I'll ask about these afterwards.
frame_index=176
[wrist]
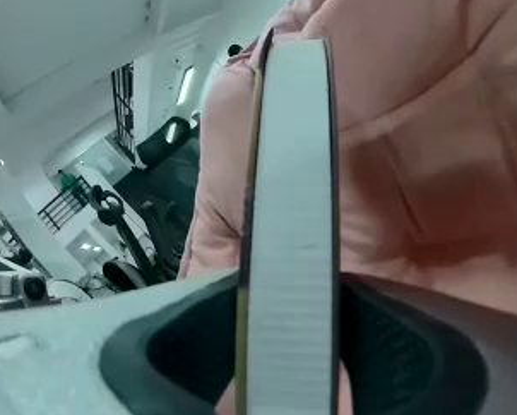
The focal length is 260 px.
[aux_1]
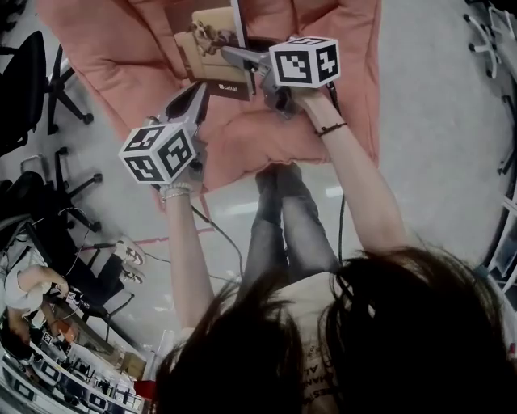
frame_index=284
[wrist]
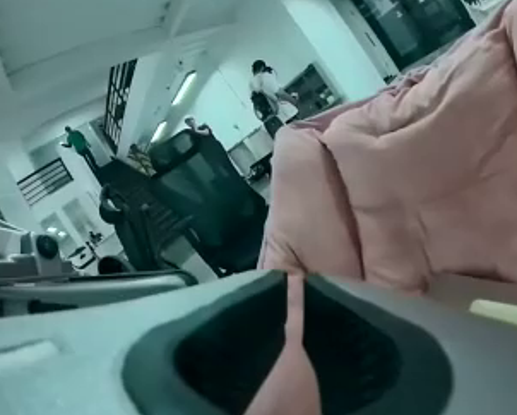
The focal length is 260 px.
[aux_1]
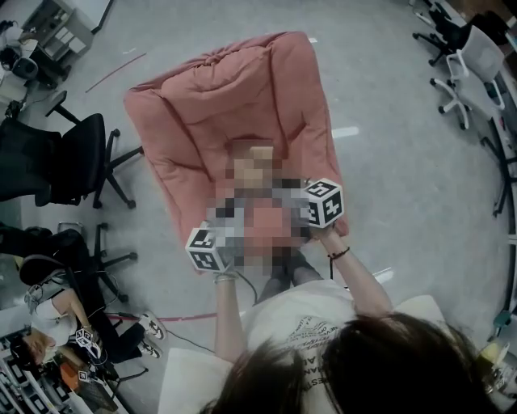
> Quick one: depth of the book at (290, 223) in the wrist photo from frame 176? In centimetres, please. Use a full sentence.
Seen from the camera, the book at (290, 223) in the wrist photo from frame 176 lies at a depth of 8.8 centimetres.
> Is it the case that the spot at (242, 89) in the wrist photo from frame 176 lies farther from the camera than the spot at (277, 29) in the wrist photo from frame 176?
yes
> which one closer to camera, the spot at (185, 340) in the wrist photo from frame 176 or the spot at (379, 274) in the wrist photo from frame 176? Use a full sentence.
Between the spot at (185, 340) in the wrist photo from frame 176 and the spot at (379, 274) in the wrist photo from frame 176, the one that comes first in depth is the spot at (185, 340) in the wrist photo from frame 176.
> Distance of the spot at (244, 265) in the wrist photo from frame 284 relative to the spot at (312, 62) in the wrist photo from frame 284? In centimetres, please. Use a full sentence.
Measured point to point, the spot at (312, 62) in the wrist photo from frame 284 and the spot at (244, 265) in the wrist photo from frame 284 are 313.3 centimetres apart.
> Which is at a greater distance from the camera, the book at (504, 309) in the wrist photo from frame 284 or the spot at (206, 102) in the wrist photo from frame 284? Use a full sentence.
Comparing how far the book at (504, 309) in the wrist photo from frame 284 and the spot at (206, 102) in the wrist photo from frame 284 are from the camera, the farther is the spot at (206, 102) in the wrist photo from frame 284.
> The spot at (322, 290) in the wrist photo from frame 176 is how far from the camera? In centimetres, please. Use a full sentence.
In camera coordinates, the spot at (322, 290) in the wrist photo from frame 176 has a depth of 8.3 centimetres.
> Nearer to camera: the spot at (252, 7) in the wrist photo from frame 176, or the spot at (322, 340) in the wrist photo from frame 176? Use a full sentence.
For the spot at (252, 7) in the wrist photo from frame 176 versus the spot at (322, 340) in the wrist photo from frame 176, closer to the camera is the spot at (322, 340) in the wrist photo from frame 176.
